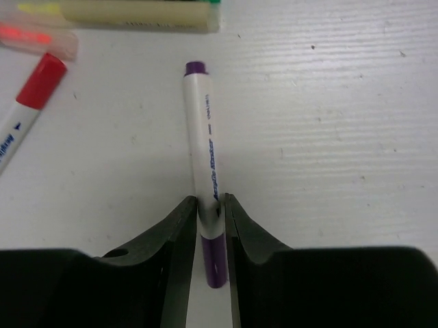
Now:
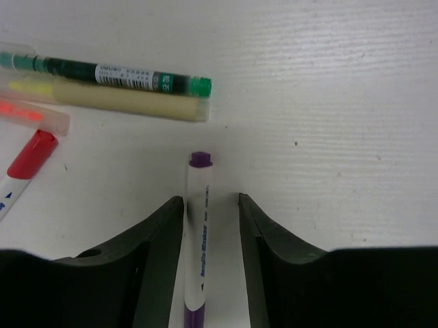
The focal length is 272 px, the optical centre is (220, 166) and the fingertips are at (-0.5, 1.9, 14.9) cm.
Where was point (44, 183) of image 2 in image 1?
[54, 114]
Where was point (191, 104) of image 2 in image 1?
[202, 9]
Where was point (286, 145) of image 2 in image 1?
[302, 50]
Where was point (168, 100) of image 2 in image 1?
[178, 8]
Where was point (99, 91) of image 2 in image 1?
[107, 3]
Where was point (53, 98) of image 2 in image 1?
[61, 16]
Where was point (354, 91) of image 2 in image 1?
out of view
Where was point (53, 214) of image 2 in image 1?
[63, 148]
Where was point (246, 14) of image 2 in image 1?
out of view
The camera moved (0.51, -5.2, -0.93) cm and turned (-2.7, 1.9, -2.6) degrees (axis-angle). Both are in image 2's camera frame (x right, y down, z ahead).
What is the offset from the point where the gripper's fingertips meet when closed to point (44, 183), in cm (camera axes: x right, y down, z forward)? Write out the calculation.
Same point in image 1: (54, 114)
Lens distortion: small
Corrected for the turn = (54, 114) rotated by (2.7, -1.9, 2.6) degrees = (42, 91)
Disparity in y = 91 - 183 = -92 px
Pixels from centre = 91 - 166 = -75 px
Depth = (focal length · move down - pixels from centre · move ahead) / disparity = (272 · (-5.2) - (-75) · (-0.93)) / (-92) = (-1414.4 - 69.75) / (-92) = -1484.15 / (-92) = 16.1 cm
Right of the camera ≈ -10.6 cm
Down from the camera ≈ 1.1 cm
Offset = (right, down, depth) - fingertips = (-10.6, 1.1, 16.1) - (-0.5, 1.9, 14.9) = (-10.1, -0.8, 1.2) cm
Between the fingers? no
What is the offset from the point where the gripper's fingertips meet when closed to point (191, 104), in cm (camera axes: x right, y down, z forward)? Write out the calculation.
Same point in image 1: (202, 9)
Lens distortion: small
Corrected for the turn = (202, 9) rotated by (2.7, -1.9, 2.6) degrees = (200, -10)
Disparity in y = -10 - 104 = -114 px
Pixels from centre = -10 - 166 = -176 px
Depth = (focal length · move down - pixels from centre · move ahead) / disparity = (272 · (-5.2) - (-176) · (-0.93)) / (-114) = (-1414.4 - 163.68) / (-114) = -1578.08 / (-114) = 13.8 cm
Right of the camera = (x - centre x) · depth / focal length = (191 - 220) · 13.8 / 272 = -1.5 cm
Down from the camera = (y - centre y) · depth / focal length = (104 - 166) · 13.8 / 272 = -3.1 cm
Offset = (right, down, depth) - fingertips = (-1.5, -3.1, 13.8) - (-0.5, 1.9, 14.9) = (-1.0, -5.0, -1.1) cm
Between the fingers? no
